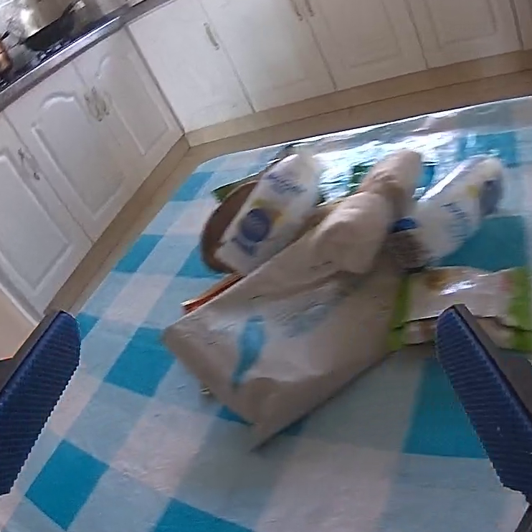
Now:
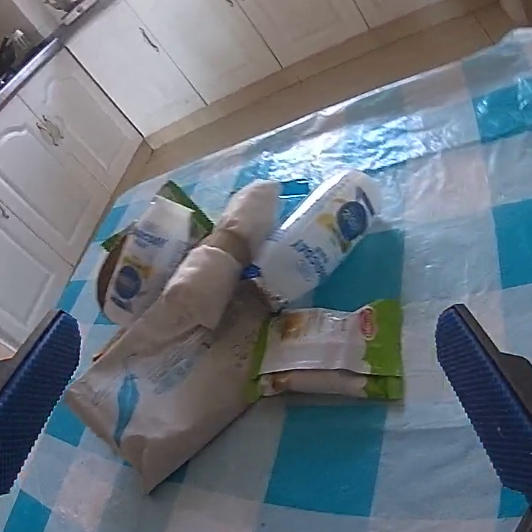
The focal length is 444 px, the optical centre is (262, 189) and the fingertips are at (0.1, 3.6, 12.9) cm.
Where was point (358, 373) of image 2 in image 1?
[504, 324]
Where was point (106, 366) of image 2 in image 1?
[225, 305]
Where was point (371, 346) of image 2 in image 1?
[514, 303]
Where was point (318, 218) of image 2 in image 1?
[465, 187]
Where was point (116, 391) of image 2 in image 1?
[238, 331]
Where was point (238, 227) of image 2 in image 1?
[397, 182]
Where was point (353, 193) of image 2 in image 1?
[492, 174]
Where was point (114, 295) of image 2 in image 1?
[238, 238]
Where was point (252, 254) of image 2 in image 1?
[402, 210]
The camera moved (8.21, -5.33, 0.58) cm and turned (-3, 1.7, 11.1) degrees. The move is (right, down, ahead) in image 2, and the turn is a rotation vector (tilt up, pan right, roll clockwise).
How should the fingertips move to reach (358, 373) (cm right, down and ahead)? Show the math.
Match in image 1: (504, 324)
Lens distortion: too large to triangulate
Depth by eye ≈ 19.6 cm
Right of the camera ≈ 4.6 cm
Down from the camera ≈ 8.8 cm
Offset = (right, down, depth) − fingertips = (4.6, 8.8, 19.6) − (0.1, 3.6, 12.9) = (4.5, 5.2, 6.7) cm
Would the fingertips close on that exact spot? no
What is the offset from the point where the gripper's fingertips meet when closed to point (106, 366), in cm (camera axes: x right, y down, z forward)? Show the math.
Match in image 1: (225, 305)
Lens distortion: too large to triangulate
Depth by eye ≈ 25.3 cm
Right of the camera ≈ -9.9 cm
Down from the camera ≈ 11.3 cm
Offset = (right, down, depth) − fingertips = (-9.9, 11.3, 25.3) − (0.1, 3.6, 12.9) = (-10.0, 7.7, 12.4) cm
Would the fingertips close on that exact spot? no
